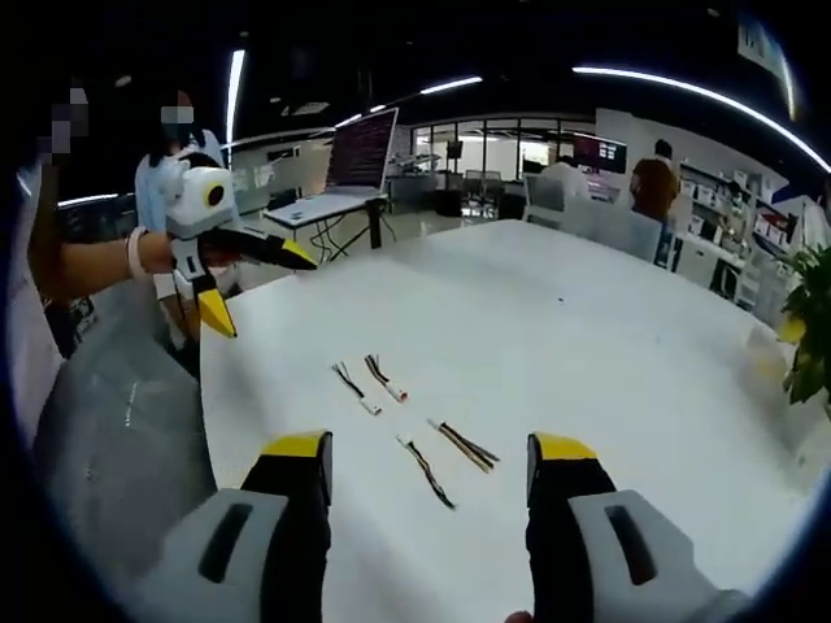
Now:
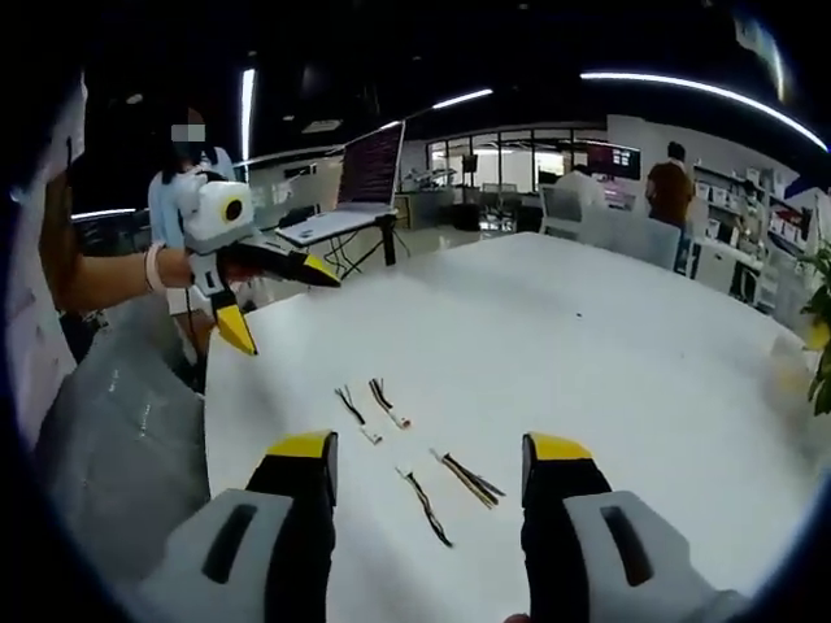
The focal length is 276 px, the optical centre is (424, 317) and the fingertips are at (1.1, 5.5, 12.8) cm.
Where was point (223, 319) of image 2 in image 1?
[205, 303]
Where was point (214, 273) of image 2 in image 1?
[196, 257]
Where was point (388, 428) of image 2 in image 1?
[387, 401]
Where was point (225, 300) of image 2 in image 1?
[206, 284]
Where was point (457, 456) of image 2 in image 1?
[452, 425]
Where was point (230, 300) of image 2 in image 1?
[211, 284]
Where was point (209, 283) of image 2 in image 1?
[191, 268]
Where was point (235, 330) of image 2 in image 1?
[216, 313]
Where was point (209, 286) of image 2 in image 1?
[191, 270]
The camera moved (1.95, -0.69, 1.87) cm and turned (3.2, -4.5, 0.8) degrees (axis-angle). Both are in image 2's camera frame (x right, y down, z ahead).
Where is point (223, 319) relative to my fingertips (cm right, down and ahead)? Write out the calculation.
Match in image 1: (205, 303)
Lens distortion: too large to triangulate
Depth by eye: about 20.6 cm
Right of the camera: about -18.6 cm
Down from the camera: about 0.2 cm
From the fingertips = (right, down, depth) - fingertips = (-18.6, 0.2, 20.6) - (1.1, 5.5, 12.8) = (-19.7, -5.3, 7.8) cm
Between the fingers? no
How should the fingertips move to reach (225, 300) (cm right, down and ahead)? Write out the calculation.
Match in image 1: (206, 284)
Lens distortion: too large to triangulate
Depth by eye: about 21.4 cm
Right of the camera: about -19.1 cm
Down from the camera: about -1.6 cm
From the fingertips = (right, down, depth) - fingertips = (-19.1, -1.6, 21.4) - (1.1, 5.5, 12.8) = (-20.2, -7.1, 8.6) cm
Between the fingers? no
